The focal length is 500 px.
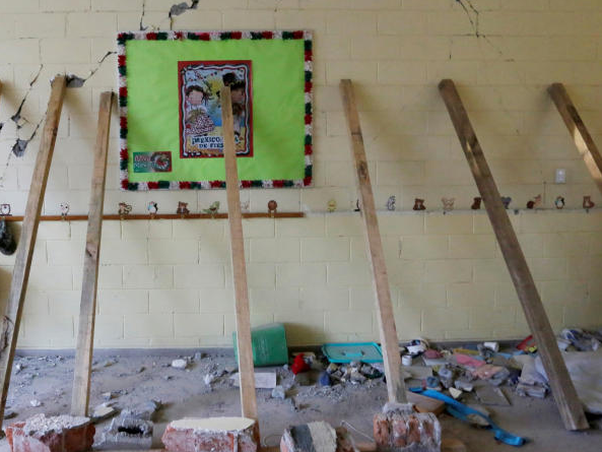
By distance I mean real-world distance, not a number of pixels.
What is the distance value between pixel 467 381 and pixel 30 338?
9.08 feet

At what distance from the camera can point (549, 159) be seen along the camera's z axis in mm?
3579

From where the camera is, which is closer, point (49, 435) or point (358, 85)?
point (49, 435)

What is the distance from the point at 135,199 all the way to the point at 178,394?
48.9 inches

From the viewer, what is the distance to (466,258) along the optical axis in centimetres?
357

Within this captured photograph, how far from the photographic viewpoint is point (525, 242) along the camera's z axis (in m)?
3.61

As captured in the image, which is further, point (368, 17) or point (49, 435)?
point (368, 17)

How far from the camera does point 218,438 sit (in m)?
2.13

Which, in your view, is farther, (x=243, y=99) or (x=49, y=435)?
(x=243, y=99)

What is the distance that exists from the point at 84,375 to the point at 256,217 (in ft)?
4.67

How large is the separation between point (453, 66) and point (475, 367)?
192cm

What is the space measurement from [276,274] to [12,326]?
1620 mm

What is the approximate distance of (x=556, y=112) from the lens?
355cm

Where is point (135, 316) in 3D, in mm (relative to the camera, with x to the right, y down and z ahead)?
(-1108, 601, 3263)

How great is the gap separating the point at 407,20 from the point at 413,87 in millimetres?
434

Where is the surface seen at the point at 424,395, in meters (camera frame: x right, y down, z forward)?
(0.66, 0.92, 2.87)

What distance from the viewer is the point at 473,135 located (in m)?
3.19

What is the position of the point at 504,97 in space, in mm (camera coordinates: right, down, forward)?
(1327, -861, 3486)

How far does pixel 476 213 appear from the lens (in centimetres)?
354

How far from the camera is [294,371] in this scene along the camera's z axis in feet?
10.2

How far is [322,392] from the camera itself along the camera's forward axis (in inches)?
115
